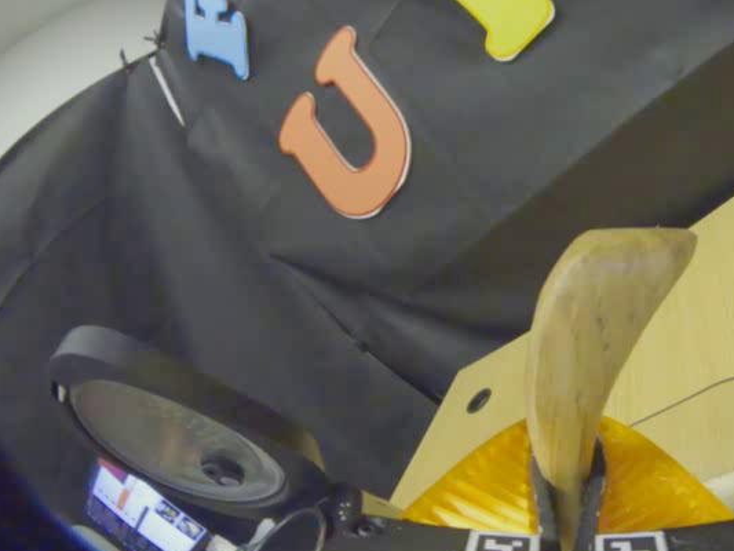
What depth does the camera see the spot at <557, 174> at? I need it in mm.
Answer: 569
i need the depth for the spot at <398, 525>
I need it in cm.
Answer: 8.1
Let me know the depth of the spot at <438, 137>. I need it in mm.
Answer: 662
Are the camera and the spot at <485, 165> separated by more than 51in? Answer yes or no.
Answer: no
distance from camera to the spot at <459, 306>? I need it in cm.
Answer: 86.8
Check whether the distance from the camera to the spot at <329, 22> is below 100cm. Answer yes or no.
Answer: yes
